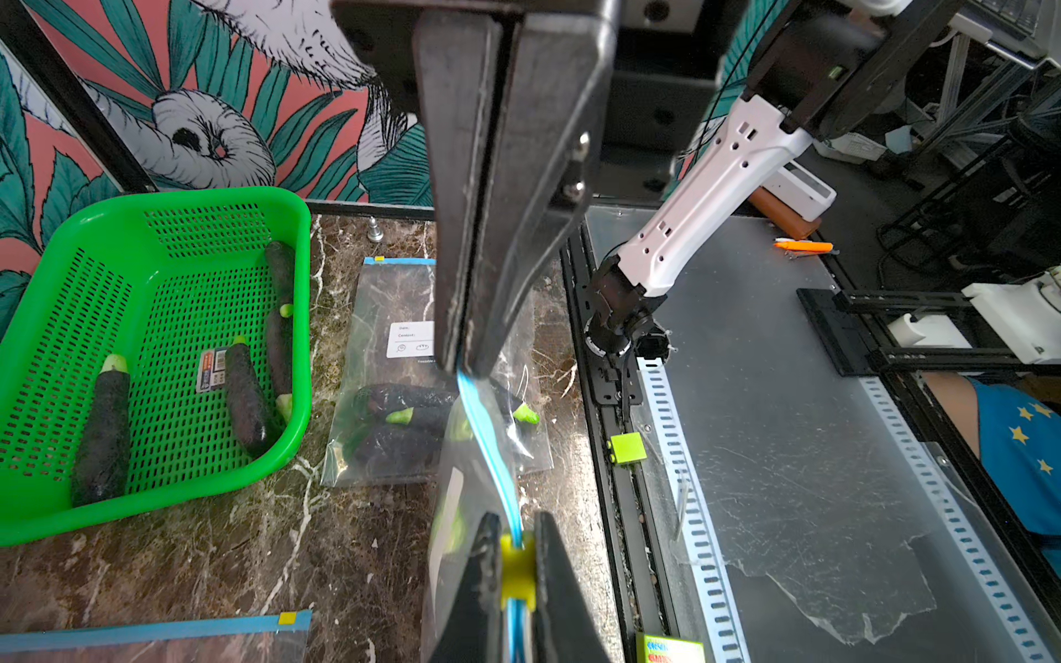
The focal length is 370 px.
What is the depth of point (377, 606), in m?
0.36
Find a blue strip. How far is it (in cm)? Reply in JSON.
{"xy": [370, 261], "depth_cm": 58.4}
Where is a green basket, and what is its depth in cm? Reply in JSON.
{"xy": [152, 282], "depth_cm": 51.2}
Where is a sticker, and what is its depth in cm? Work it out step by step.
Location: (211, 360)
Endpoints: (209, 391), (212, 350)
Size in pixels = sqrt((212 - 209)^2 + (391 - 350)^2) = 41 px
Physical size: about 5.1 cm
Distance from the camera = focal length * physical size / size in pixels = 370 * 5.1 / 41 = 46.0 cm
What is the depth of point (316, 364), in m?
0.49
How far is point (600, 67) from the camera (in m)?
0.07
